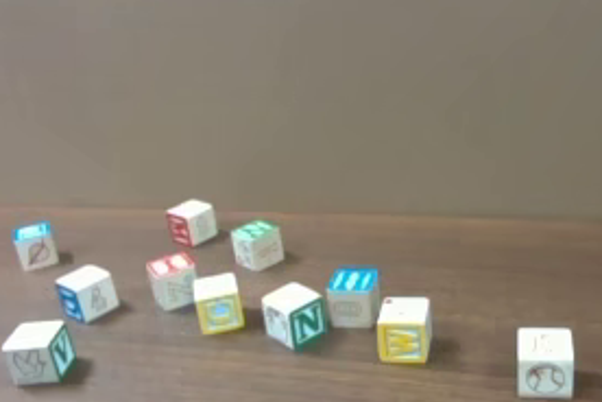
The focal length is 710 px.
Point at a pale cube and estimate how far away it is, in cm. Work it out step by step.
Location: (544, 344)
Edges: (545, 328), (545, 396)
Size in pixels = 396 − 328 = 68 px
Real size ≈ 3.8 cm
Depth = focal length × real size / size in pixels = 710 × 3.8 / 68 = 39.7 cm
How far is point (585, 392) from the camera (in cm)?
40.4
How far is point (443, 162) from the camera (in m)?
0.635
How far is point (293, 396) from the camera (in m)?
0.422
